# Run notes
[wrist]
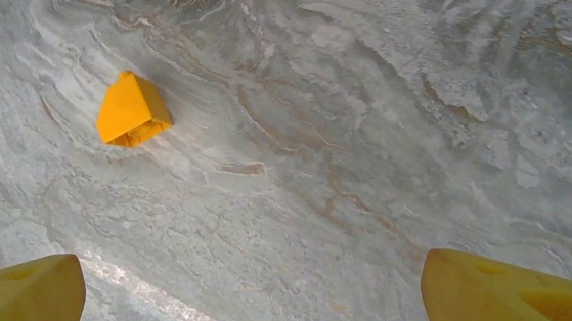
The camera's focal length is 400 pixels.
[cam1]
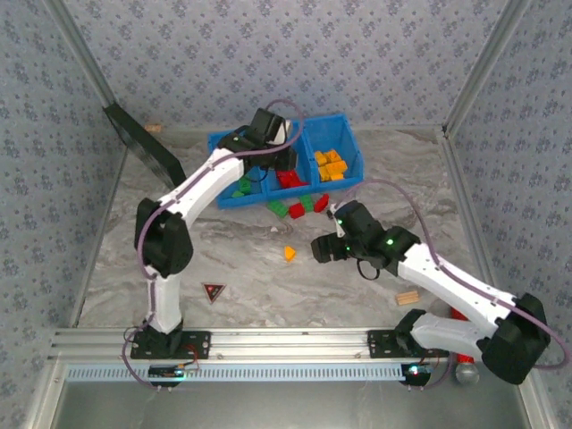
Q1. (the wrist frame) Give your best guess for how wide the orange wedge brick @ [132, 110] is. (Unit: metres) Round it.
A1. The width of the orange wedge brick @ [132, 110] is 0.04 metres.

